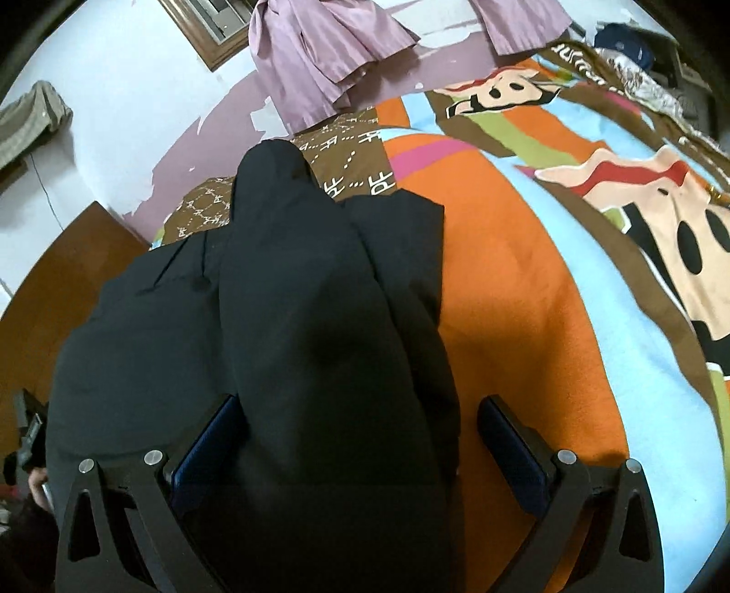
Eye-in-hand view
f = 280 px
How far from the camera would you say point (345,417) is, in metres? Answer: 0.081 metres
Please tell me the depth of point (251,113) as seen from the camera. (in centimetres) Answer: 73.6 centimetres
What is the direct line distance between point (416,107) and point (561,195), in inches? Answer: 21.6 inches
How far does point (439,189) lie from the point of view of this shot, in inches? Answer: 6.7 inches
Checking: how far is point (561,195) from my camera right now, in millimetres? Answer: 146 millimetres
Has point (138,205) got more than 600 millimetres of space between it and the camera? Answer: yes
